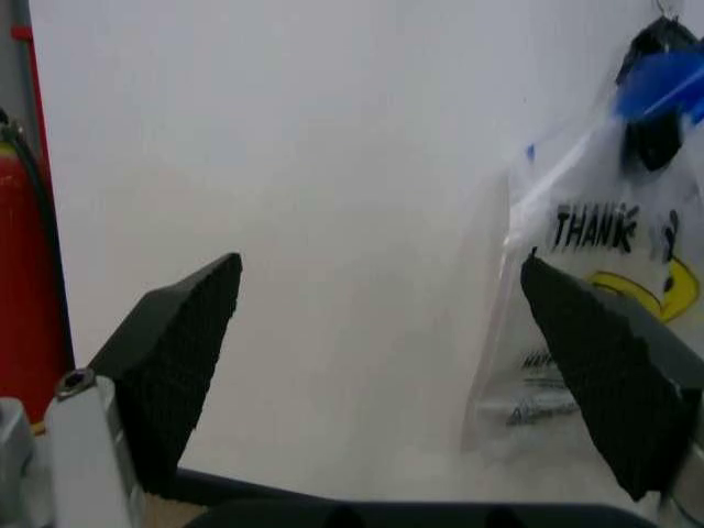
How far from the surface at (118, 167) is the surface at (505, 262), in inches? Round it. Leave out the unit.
21

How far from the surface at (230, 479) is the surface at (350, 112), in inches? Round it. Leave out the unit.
19

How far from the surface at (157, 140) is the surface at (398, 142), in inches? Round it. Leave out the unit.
13

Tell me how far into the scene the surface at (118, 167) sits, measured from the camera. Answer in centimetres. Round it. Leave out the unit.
51

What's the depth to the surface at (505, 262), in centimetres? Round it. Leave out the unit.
40

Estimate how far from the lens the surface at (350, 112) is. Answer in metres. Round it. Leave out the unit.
0.46

